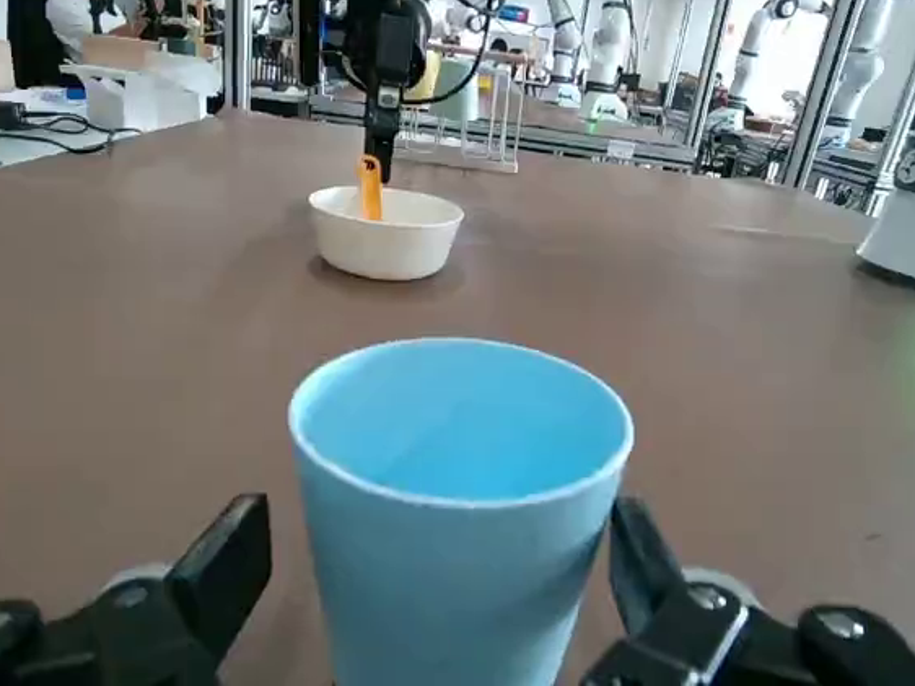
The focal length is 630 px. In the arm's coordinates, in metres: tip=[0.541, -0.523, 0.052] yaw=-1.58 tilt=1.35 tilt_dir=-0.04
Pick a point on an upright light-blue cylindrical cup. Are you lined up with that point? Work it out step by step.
Upright light-blue cylindrical cup: at (459, 444)
Spot straight below the gripper: (423, 670)
Error right in the image ≈ 0.003 m
Error up in the image ≈ 0.027 m
Image right, in the arm's axes = (cos(yaw), sin(yaw)) = (cos(-1.58), sin(-1.58)) = (-0.009, -1.000)
Image up, in the arm's axes = (-sin(yaw), cos(yaw)) = (1.000, -0.009)
Move = error right × image right + error up × image up = 0.003 × (-0.009, -1.000) + 0.027 × (1.000, -0.009) = (0.027, -0.003) m
Target = tip + move = (0.541, -0.523) + (0.027, -0.003) = (0.568, -0.526) m
Length of the move = √(0.027² + (-0.003)²) = 0.027 m
Lined up (within 0.02 m)? 0.027 ≥ 0.02, so no
